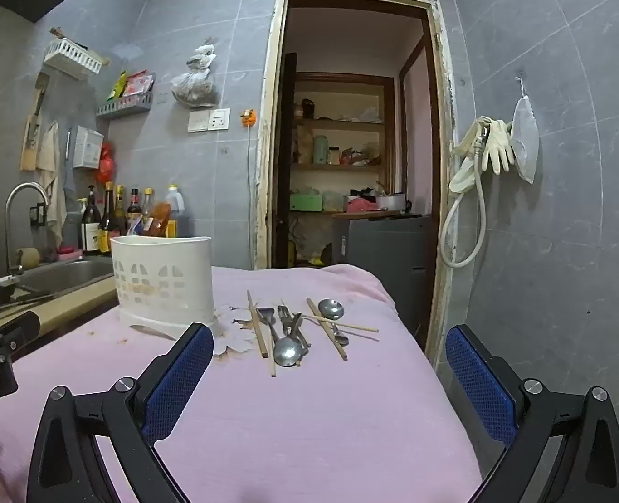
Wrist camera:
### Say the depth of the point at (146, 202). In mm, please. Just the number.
960

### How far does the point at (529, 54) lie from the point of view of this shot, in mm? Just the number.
479

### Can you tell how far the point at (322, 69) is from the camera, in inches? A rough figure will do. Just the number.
79

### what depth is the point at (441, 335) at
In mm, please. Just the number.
1035

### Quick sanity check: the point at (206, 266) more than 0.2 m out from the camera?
yes

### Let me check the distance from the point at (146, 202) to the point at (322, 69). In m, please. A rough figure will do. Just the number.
1.86

